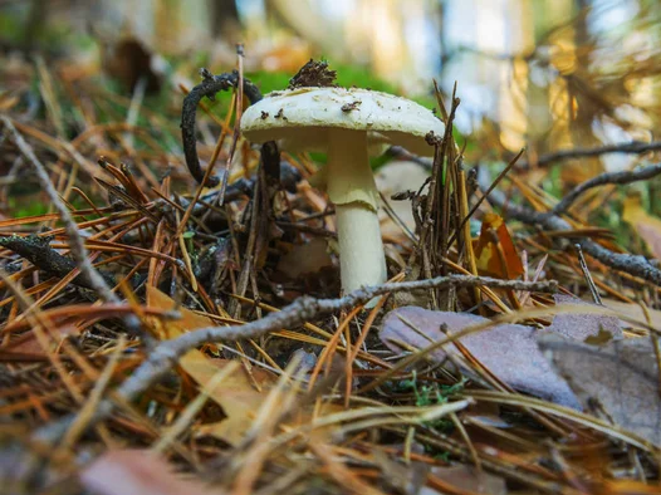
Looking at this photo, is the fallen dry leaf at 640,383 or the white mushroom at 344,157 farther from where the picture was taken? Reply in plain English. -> The more distant is the white mushroom.
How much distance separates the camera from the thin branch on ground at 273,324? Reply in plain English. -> Close to 17.3 centimeters.
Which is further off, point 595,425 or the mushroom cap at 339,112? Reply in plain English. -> The mushroom cap at 339,112 lies farther out.
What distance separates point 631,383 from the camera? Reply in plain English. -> That's 18.0 centimeters.
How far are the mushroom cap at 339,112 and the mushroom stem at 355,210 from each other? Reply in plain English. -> Around 5.7 centimeters, point to point.
